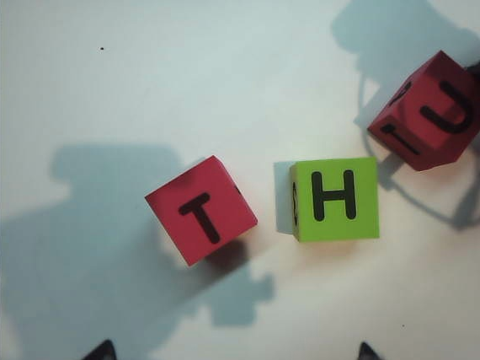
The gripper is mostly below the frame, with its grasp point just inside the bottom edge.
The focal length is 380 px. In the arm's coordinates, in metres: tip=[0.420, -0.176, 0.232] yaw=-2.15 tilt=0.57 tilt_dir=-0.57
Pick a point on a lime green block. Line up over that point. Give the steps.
Lime green block: pixel (335, 191)
Where the gripper would land: (261, 269)
Offset right in the picture ≈ 0.046 m
Offset up in the picture ≈ 0.055 m
Picture right, in the arm's axes = (cos(yaw), sin(yaw)) = (cos(-2.15), sin(-2.15)) = (-0.547, -0.837)
Picture up, in the arm's axes = (-sin(yaw), cos(yaw)) = (0.837, -0.547)
Move = offset right × picture right + offset up × picture up = 0.046 × (-0.547, -0.837) + 0.055 × (0.837, -0.547) = (0.021, -0.069) m
New position = tip + move = (0.420, -0.176) + (0.021, -0.069) = (0.441, -0.245) m
Length of the move = √(0.021² + (-0.069)²) = 0.072 m
Lined up to begin with (within 0.02 m)? 0.072 ≥ 0.02, so no
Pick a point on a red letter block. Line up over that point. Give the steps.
Red letter block: pixel (440, 109)
Where the gripper would land: (261, 269)
Offset right in the picture ≈ 0.110 m
Offset up in the picture ≈ 0.108 m
Picture right, in the arm's axes = (cos(yaw), sin(yaw)) = (cos(-2.15), sin(-2.15)) = (-0.547, -0.837)
Picture up, in the arm's axes = (-sin(yaw), cos(yaw)) = (0.837, -0.547)
Move = offset right × picture right + offset up × picture up = 0.110 × (-0.547, -0.837) + 0.108 × (0.837, -0.547) = (0.030, -0.151) m
New position = tip + move = (0.420, -0.176) + (0.030, -0.151) = (0.450, -0.327) m
Length of the move = √(0.030² + (-0.151)²) = 0.154 m
Lined up to begin with (within 0.02 m)? 0.154 ≥ 0.02, so no
